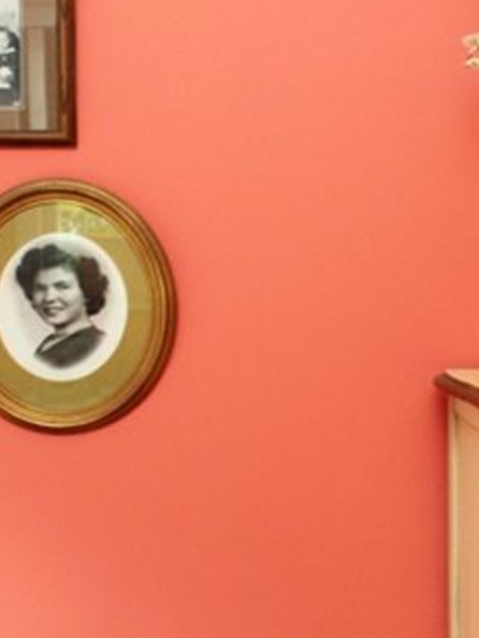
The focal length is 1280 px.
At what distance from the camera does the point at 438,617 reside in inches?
111

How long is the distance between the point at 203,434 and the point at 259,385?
16cm

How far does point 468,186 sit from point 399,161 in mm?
162

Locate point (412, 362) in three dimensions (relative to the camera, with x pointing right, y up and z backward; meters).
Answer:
(0.38, -0.10, -2.81)

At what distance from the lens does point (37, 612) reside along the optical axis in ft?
9.28

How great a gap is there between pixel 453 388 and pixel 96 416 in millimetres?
775

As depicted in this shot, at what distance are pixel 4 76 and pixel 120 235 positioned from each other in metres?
0.43

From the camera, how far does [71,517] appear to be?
9.26 feet

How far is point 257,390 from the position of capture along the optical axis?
281 centimetres

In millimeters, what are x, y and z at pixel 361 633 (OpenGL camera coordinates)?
(267, -690, -2826)

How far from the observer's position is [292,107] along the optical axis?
110 inches

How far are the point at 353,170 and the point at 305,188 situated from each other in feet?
0.37

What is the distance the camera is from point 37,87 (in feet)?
9.10

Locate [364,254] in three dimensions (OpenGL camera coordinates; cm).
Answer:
(27, 14, -280)

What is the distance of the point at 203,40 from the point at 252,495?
100 cm

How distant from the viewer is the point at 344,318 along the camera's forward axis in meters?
2.81

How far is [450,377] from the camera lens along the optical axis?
2.67 metres

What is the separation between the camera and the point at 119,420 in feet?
9.24
